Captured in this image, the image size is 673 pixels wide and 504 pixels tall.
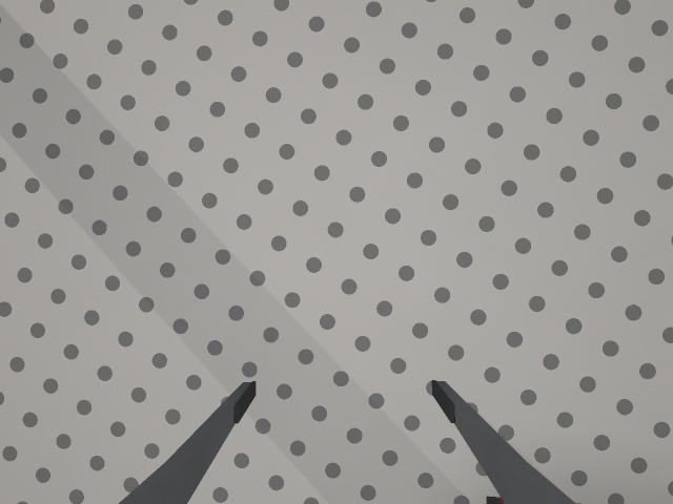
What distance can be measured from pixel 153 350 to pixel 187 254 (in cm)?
5.4

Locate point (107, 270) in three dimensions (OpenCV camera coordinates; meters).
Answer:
(-0.121, 0.010, 0.170)

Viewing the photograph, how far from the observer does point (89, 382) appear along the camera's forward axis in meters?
0.170

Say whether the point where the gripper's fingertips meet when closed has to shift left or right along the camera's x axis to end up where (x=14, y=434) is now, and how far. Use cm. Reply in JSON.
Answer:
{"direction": "left", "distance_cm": 17.6}

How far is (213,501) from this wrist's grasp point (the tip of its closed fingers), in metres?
0.098

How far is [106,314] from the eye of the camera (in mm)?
170

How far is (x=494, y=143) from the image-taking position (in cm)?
16.4

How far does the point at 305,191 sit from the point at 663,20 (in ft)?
0.656

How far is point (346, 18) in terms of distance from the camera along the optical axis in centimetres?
16.6

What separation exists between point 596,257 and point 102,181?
0.852 feet

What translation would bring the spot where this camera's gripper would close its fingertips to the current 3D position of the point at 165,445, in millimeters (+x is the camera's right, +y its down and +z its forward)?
(-94, 40, 21)

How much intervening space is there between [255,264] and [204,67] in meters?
0.107

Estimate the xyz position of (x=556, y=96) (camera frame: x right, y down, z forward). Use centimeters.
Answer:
(11.2, -7.9, 16.3)

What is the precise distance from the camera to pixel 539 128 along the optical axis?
16.3 centimetres

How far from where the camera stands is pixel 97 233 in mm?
170

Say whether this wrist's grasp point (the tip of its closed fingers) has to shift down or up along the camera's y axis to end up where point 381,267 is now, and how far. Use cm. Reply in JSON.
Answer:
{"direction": "up", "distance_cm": 5.5}

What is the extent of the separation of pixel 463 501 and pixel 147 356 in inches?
7.11

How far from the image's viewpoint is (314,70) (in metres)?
0.166

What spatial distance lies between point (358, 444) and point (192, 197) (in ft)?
0.509

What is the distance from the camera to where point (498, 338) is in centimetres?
16.4

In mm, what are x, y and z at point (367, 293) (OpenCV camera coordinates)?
(16, 22, 166)

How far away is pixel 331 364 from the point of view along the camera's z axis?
16.7cm
